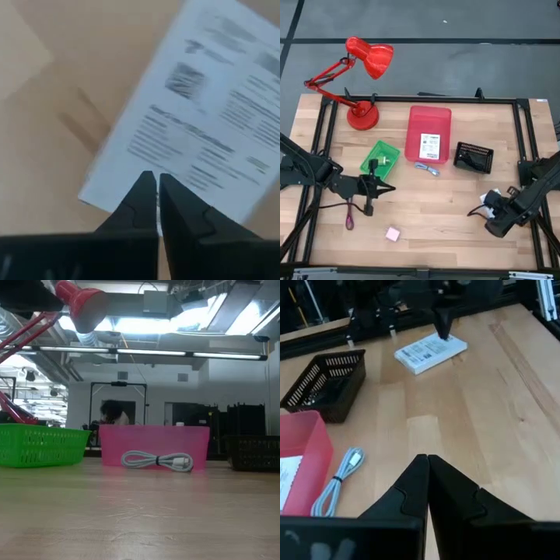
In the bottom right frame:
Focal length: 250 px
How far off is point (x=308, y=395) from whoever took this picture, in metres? 0.451 metres
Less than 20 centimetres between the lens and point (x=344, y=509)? No
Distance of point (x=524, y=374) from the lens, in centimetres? 42.0 centimetres
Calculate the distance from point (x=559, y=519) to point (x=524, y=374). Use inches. 9.4 inches
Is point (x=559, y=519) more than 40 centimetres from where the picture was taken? No
